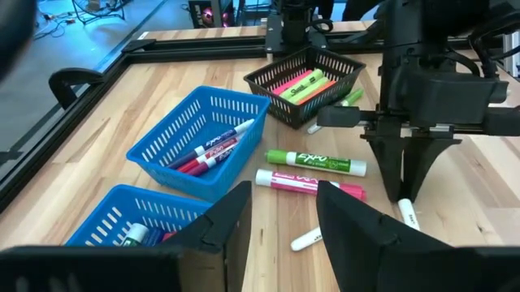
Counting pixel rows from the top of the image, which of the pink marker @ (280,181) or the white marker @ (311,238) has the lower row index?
the pink marker

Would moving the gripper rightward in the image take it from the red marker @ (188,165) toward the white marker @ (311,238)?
yes

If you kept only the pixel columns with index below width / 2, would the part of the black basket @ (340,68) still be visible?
no

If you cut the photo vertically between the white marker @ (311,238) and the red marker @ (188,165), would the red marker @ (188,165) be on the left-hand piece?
yes

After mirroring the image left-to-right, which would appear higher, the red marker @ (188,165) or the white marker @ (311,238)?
the red marker

